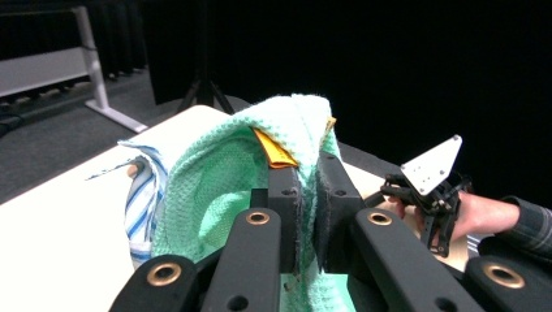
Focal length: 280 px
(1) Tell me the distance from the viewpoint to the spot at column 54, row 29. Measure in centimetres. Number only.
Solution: 153.2
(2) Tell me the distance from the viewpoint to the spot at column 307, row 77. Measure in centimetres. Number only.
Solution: 130.0
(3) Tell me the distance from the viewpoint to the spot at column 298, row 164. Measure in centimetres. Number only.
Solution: 9.5
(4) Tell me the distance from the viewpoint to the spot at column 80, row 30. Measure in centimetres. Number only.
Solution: 144.4
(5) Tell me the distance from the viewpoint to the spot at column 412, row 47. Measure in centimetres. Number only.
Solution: 100.9
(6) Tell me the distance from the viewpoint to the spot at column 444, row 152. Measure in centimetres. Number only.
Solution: 36.7
